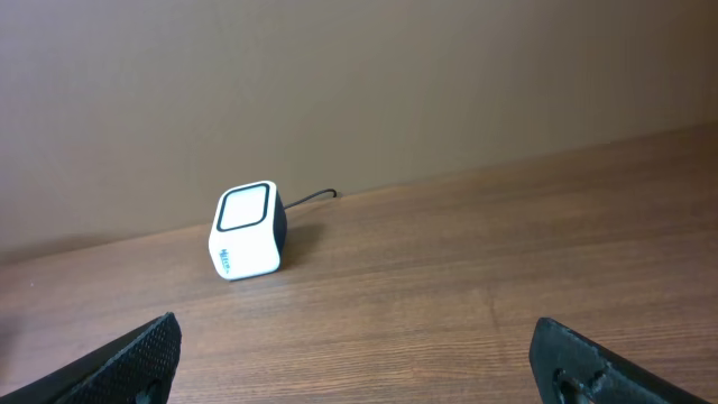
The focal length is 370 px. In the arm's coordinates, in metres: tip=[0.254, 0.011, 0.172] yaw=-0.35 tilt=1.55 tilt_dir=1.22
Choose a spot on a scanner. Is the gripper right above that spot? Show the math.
Scanner: at (249, 229)
Spot straight below the gripper: below the image
Error right in the image ≈ -0.171 m
Error up in the image ≈ 0.334 m
Image right, in the arm's axes = (cos(yaw), sin(yaw)) = (cos(-0.35), sin(-0.35)) = (0.939, -0.343)
Image up, in the arm's axes = (-sin(yaw), cos(yaw)) = (0.343, 0.939)
Move = error right × image right + error up × image up = -0.171 × (0.939, -0.343) + 0.334 × (0.343, 0.939) = (-0.046, 0.372) m
New position = tip + move = (0.254, 0.011) + (-0.046, 0.372) = (0.208, 0.383) m
Length of the move = √((-0.046)² + 0.372²) = 0.375 m
Lined up (within 0.02 m)? 0.375 ≥ 0.02, so no
